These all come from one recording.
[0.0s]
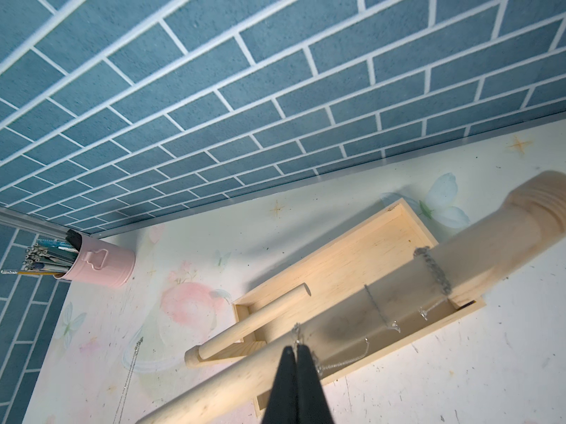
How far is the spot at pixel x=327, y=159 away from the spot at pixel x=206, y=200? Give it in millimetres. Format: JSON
{"value_mm": 307}

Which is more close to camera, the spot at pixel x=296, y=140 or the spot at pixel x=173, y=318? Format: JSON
{"value": "spot at pixel x=296, y=140"}

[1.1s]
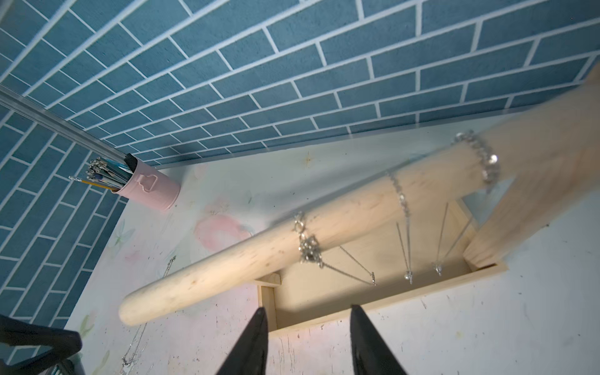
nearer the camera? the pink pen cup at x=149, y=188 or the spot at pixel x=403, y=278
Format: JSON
{"value": "spot at pixel x=403, y=278"}

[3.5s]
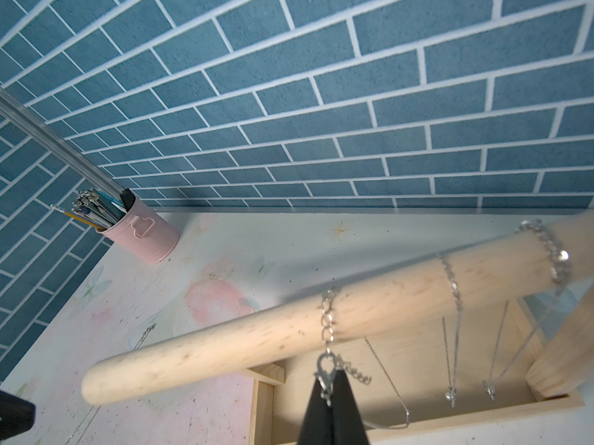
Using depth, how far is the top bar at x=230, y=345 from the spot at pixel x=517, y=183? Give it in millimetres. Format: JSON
{"value_mm": 394}

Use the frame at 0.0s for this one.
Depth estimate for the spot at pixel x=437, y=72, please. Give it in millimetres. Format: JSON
{"value_mm": 293}

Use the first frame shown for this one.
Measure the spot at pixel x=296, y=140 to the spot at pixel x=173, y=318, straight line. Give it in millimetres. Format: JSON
{"value_mm": 402}

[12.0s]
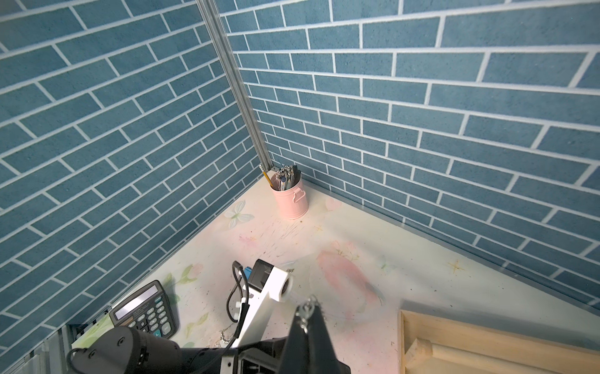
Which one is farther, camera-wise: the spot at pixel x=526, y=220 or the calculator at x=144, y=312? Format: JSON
{"value": "calculator at x=144, y=312"}

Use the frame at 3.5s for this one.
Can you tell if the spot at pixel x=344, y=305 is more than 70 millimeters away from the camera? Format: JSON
{"value": true}

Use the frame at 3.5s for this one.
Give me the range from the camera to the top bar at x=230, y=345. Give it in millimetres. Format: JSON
{"value_mm": 104}

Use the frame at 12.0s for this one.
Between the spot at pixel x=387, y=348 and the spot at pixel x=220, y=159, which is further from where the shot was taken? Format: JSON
{"value": "spot at pixel x=220, y=159"}

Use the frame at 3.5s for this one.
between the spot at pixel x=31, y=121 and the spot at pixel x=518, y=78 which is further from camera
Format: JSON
{"value": "spot at pixel x=31, y=121"}

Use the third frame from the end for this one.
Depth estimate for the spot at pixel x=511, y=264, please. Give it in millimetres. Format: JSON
{"value_mm": 247}

